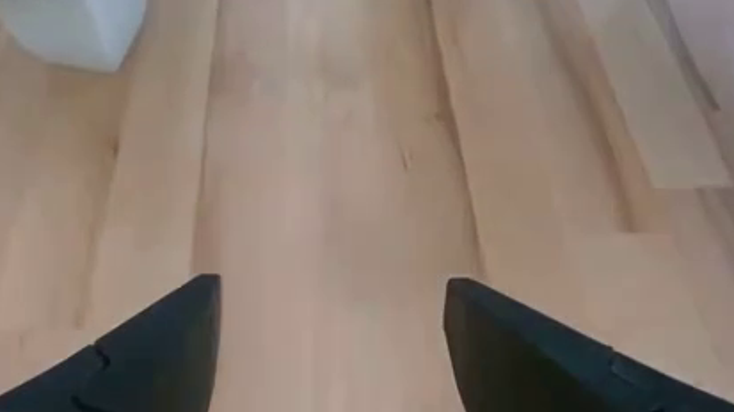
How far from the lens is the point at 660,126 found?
33.3cm

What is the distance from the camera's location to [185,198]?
28.6 centimetres

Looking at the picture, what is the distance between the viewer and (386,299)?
268mm

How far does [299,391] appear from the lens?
243 mm

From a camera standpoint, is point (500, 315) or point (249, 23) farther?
point (249, 23)

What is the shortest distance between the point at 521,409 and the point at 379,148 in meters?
0.236

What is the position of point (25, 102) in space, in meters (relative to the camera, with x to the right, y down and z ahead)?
(-0.197, -0.060, 0.310)

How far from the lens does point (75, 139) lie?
29.9 cm

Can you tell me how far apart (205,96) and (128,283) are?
11.8cm

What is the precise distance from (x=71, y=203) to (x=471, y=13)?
0.863ft

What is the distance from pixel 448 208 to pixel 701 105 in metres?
0.161

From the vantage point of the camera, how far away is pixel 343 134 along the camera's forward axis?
1.032 ft

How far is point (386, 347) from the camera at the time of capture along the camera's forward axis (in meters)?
0.256

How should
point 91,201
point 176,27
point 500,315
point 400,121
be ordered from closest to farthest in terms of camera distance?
point 500,315 < point 91,201 < point 400,121 < point 176,27

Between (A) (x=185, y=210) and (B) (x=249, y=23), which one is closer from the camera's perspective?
(A) (x=185, y=210)

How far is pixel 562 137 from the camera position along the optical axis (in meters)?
0.325

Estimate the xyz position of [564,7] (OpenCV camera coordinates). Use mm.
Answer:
(122, -124, 379)

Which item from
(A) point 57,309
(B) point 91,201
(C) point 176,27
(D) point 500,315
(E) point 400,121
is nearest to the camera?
(D) point 500,315

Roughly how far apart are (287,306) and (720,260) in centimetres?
20.4

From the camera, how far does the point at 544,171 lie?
0.312m

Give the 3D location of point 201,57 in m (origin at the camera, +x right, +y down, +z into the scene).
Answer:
(-0.100, -0.089, 0.337)

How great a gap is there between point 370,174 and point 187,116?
0.108 m

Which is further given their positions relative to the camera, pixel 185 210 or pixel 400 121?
pixel 400 121
